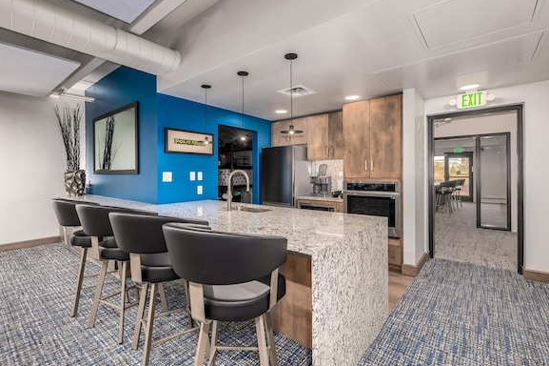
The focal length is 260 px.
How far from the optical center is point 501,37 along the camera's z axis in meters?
1.93

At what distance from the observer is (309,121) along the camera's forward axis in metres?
4.65

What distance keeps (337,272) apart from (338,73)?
2.06 m

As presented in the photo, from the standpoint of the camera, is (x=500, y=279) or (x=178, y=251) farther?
(x=500, y=279)

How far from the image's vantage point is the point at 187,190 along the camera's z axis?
12.0 ft

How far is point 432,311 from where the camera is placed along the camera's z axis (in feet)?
7.84

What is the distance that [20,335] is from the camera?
2080mm

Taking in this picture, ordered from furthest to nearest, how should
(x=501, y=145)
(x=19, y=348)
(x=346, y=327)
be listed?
(x=501, y=145), (x=19, y=348), (x=346, y=327)

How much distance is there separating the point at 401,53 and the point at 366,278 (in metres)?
1.85

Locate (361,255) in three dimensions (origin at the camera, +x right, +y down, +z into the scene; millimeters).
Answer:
(559, 468, 1722)

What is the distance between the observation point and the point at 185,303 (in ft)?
8.30

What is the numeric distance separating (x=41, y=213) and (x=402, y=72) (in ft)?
19.9

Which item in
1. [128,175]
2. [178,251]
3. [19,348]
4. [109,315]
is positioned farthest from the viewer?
[128,175]

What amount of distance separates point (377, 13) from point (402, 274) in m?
2.92

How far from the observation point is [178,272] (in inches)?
46.0

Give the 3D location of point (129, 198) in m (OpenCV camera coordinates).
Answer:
(-2.08, 0.22, 3.82)

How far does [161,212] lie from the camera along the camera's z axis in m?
2.71

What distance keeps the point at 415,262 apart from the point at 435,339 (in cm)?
143

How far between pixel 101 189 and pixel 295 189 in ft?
10.9

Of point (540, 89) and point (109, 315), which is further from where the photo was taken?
point (540, 89)

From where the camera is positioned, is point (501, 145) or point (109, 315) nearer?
point (109, 315)

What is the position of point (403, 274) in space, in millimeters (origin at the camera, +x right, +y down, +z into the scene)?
(1602, 1134, 3307)

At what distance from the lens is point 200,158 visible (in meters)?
3.82
